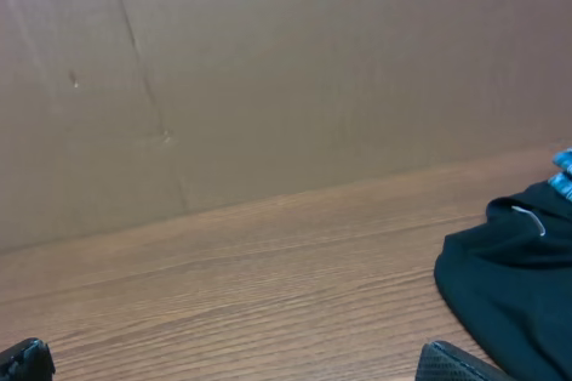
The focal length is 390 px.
how far ahead of the gripper tips is the black garment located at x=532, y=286 along its axis
Use cm.
19.6 centimetres
Looking at the image, does the black garment sit to the right of the end effector? Reply YES or NO.
YES
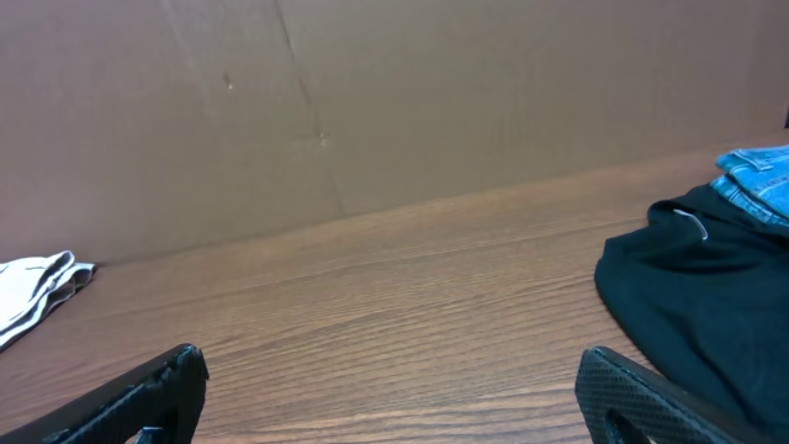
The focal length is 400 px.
how far ahead of the gripper tips is the black garment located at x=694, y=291 along its axis
Use cm.
19.6 centimetres
Looking at the image, does the black garment sit to the right of the end effector? Reply YES or NO.
YES
